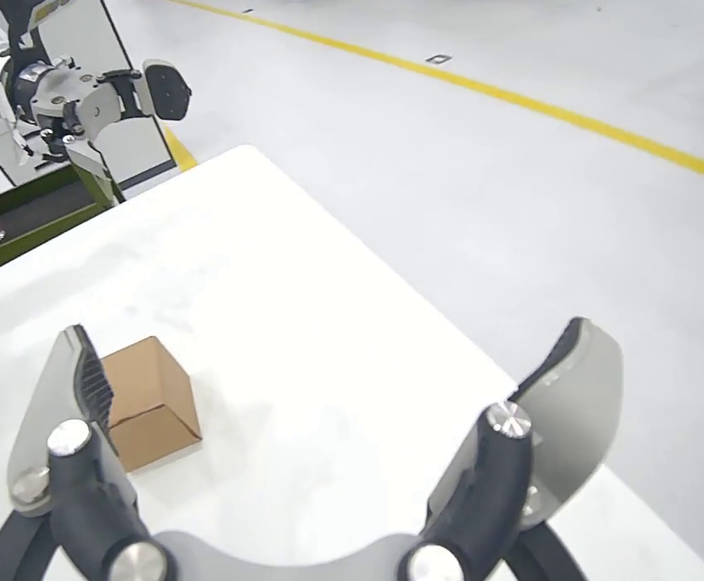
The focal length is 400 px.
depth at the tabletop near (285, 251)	533mm.
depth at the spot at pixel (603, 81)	2043mm.
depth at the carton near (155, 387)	329mm.
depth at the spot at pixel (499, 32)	2633mm.
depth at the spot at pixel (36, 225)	904mm.
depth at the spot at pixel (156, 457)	360mm.
